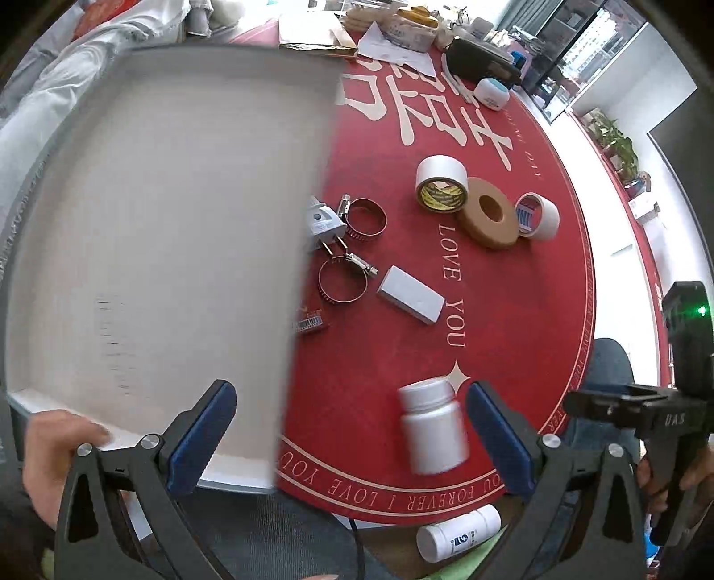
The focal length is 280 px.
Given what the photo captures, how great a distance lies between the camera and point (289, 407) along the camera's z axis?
0.173 metres

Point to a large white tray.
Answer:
[156,223]

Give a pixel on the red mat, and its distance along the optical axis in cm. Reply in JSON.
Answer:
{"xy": [513, 312], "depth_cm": 23.6}

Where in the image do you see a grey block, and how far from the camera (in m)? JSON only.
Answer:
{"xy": [411, 295], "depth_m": 0.205}

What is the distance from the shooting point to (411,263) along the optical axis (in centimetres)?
22.2

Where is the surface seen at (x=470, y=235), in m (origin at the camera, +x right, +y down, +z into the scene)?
(0.118, -0.068, 0.247)

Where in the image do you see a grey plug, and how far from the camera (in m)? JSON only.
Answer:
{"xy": [322, 221], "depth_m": 0.196}

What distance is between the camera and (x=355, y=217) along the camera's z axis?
222 millimetres

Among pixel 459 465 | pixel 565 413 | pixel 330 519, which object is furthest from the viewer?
pixel 565 413

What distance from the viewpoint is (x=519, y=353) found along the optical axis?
0.742 ft

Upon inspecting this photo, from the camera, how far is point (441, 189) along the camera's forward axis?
24.8 centimetres

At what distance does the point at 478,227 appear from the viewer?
23.2cm

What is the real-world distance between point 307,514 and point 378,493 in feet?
0.178

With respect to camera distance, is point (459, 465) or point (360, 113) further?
point (360, 113)

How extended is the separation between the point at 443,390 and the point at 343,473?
9.1 centimetres

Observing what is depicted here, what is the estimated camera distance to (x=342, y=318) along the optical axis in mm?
197

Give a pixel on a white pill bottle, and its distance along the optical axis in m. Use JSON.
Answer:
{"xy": [432, 428], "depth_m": 0.167}

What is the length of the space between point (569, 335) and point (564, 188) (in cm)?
29.0

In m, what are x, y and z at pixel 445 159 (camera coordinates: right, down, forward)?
(0.083, -0.126, 0.206)

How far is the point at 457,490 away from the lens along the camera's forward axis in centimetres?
17.9

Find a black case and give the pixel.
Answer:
(482, 63)

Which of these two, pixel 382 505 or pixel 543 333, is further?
pixel 543 333

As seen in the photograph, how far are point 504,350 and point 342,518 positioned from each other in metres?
0.198
